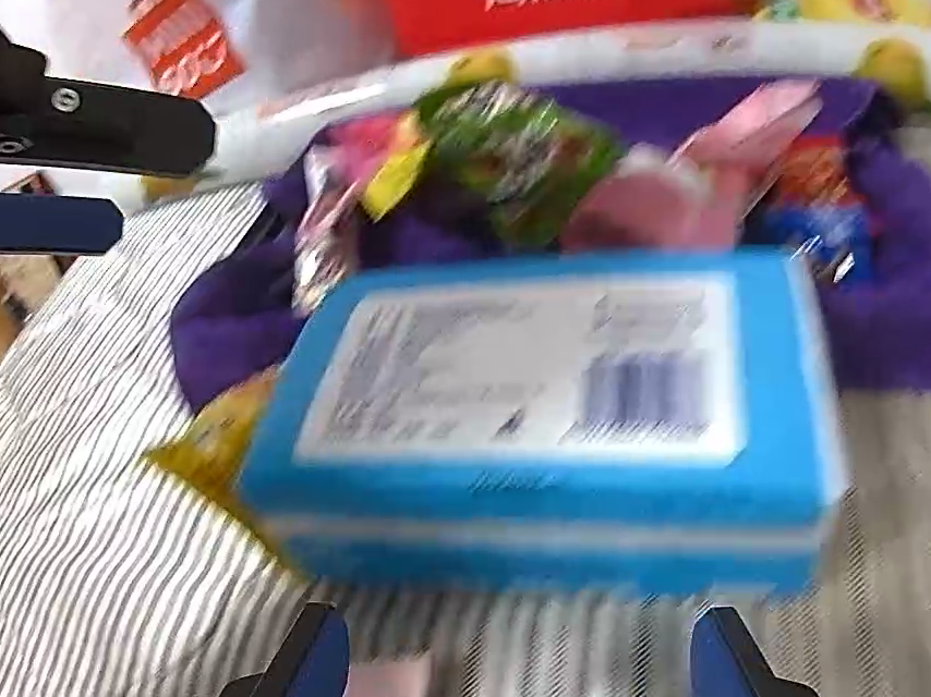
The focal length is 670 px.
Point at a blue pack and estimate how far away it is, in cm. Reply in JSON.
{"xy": [630, 424], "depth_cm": 15.6}
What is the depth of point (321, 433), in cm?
17.6
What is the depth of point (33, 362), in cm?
37.0
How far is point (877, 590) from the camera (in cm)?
17.4
